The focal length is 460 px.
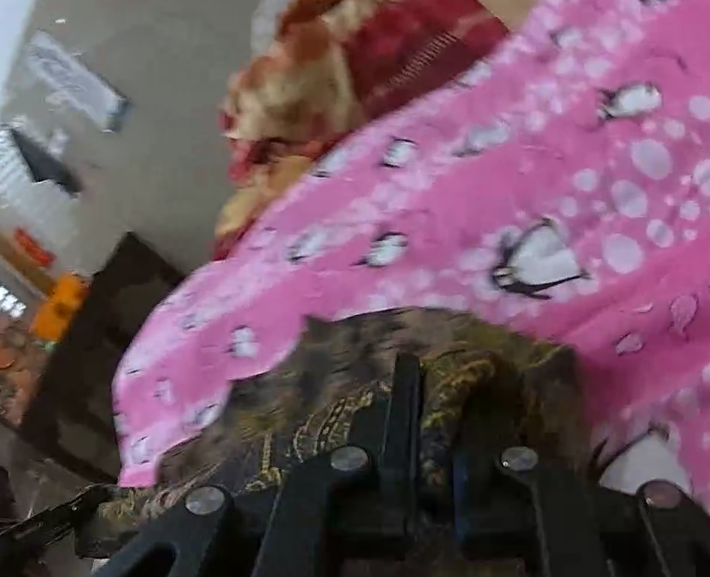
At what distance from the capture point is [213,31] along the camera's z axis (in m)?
1.19

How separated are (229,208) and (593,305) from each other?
58.1 cm

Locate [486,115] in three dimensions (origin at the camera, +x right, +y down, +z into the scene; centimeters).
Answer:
(10.5, -14.0, 34.4)

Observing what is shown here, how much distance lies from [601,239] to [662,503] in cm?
17.2

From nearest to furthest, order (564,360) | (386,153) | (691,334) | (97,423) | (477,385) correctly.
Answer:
1. (477,385)
2. (691,334)
3. (564,360)
4. (386,153)
5. (97,423)

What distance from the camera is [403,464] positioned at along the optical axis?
0.09 m

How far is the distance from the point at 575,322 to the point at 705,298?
0.07 metres

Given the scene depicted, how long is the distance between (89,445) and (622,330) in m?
2.47

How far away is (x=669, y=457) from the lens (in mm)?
137

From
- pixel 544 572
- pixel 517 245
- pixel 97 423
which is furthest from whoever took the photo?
pixel 97 423

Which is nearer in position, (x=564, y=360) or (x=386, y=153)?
(x=564, y=360)

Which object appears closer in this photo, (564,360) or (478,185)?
(564,360)

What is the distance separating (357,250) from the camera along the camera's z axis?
35.4cm

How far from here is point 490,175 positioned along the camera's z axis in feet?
0.91

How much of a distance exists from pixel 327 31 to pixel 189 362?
58.7 cm

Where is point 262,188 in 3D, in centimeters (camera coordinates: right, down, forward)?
(-13.3, -13.9, 63.6)

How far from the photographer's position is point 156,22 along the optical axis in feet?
3.88

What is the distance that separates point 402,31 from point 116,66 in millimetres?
1176

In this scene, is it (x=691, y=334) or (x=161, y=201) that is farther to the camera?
(x=161, y=201)

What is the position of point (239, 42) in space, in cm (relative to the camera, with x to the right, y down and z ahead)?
(-36.8, -71.6, 120.8)

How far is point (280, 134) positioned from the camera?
28.54 inches

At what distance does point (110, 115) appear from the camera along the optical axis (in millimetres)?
1459

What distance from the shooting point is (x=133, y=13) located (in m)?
1.16
